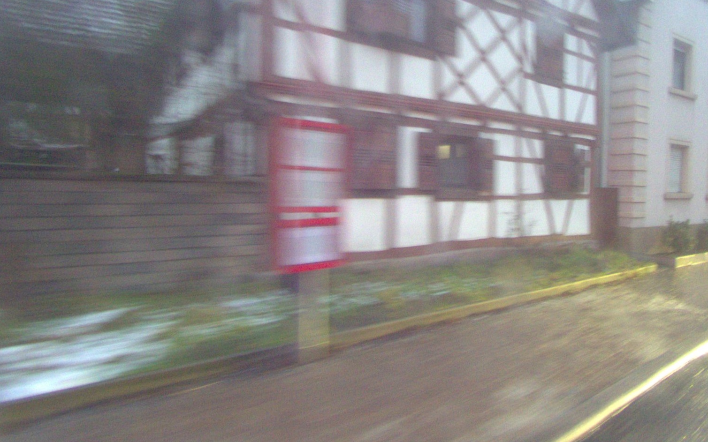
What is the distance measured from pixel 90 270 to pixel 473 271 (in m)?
5.12

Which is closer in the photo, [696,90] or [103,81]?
[103,81]

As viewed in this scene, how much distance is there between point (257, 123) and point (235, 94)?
552 mm

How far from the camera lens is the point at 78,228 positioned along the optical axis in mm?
5300

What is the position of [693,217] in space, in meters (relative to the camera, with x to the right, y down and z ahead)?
(9.37, -0.09, 12.35)

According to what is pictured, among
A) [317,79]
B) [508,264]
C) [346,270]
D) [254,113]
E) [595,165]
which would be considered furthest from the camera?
[595,165]

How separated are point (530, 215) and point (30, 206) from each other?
7945 millimetres

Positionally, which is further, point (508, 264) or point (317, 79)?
point (508, 264)

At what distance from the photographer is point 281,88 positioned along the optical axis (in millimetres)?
6235

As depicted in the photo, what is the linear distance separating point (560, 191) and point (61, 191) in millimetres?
8620

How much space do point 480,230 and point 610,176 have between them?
5186 millimetres

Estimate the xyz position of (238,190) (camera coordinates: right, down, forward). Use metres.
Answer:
(-1.41, -0.37, 5.79)

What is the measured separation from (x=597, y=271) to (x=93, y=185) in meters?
7.56

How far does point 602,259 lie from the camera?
8.79 metres

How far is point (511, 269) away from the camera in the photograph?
7.57 meters

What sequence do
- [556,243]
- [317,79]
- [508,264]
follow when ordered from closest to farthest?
[317,79] < [508,264] < [556,243]

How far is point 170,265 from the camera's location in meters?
5.79

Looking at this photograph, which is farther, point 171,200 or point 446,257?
point 446,257

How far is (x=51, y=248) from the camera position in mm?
5198

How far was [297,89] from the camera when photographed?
6331 millimetres

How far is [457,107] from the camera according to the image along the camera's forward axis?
7810 mm

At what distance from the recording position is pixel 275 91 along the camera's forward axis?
6.23 m

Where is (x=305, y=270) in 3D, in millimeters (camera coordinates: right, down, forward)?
(-632, 631, 6303)
